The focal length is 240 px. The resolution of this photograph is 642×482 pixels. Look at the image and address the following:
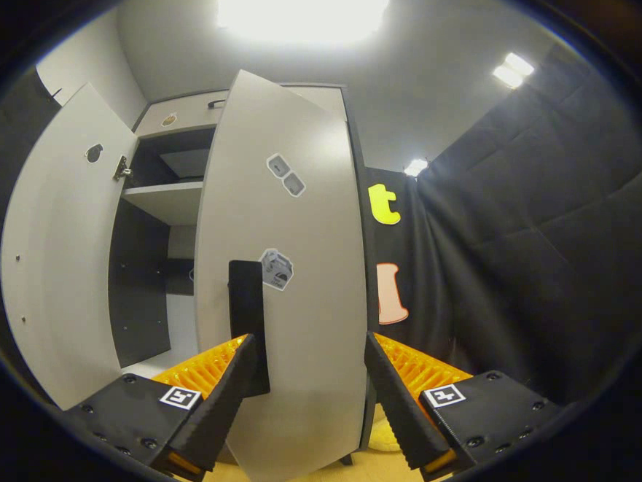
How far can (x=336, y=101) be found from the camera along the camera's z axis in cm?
42.4

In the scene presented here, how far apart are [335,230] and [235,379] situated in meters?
0.257

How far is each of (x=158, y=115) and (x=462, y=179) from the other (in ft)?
3.778

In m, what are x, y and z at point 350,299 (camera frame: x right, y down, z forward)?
(0.043, 0.094, 0.317)

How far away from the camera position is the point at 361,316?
12.67 inches

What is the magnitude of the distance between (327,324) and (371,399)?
7.45 inches

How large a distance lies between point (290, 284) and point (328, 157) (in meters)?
0.228

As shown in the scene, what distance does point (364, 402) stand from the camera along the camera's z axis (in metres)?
0.291

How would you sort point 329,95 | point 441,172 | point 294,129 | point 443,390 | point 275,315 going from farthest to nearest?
point 441,172, point 329,95, point 294,129, point 275,315, point 443,390

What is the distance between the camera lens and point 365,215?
0.357m

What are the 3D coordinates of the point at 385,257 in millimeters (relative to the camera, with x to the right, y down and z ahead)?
(282, 80, 987)

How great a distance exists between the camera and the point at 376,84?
3.645ft

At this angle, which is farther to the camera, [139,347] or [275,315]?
[139,347]

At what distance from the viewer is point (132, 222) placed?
370 millimetres

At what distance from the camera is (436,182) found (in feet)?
3.502

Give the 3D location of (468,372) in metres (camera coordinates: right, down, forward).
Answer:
(0.675, 0.668, 0.725)

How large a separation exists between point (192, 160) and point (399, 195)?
40.20 inches

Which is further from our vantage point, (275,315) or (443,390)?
(275,315)

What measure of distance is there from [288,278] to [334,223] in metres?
0.113

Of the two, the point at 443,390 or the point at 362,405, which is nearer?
the point at 443,390

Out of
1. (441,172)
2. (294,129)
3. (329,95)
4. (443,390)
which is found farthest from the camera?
(441,172)

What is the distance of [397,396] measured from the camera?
78mm

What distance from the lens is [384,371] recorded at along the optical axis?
10.2 cm
